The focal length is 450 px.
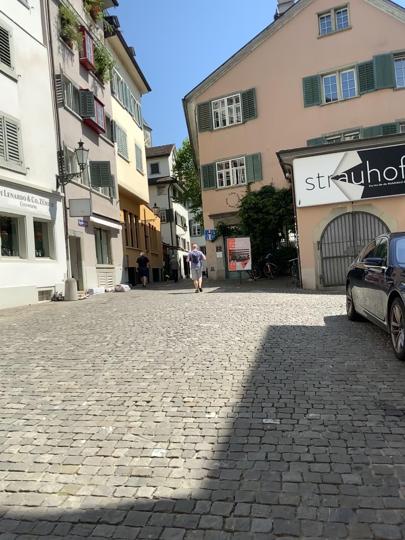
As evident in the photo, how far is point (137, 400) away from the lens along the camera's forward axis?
381cm

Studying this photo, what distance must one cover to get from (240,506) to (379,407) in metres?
1.66

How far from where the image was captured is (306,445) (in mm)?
2828

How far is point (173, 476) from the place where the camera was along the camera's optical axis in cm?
252

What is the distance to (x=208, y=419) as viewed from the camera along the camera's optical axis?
3312mm

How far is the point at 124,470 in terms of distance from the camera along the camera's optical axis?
103 inches

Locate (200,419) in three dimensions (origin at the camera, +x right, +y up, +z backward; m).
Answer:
(-0.02, -1.12, -3.32)

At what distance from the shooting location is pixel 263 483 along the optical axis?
2416 mm

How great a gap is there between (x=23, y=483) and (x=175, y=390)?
171 centimetres

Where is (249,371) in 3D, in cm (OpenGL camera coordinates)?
(46, -104, -457)

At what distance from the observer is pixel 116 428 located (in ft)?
10.6

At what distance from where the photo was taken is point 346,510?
2.15m

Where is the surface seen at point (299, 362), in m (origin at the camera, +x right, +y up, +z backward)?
(1.02, -1.00, -4.77)

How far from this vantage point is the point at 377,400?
3.55 meters
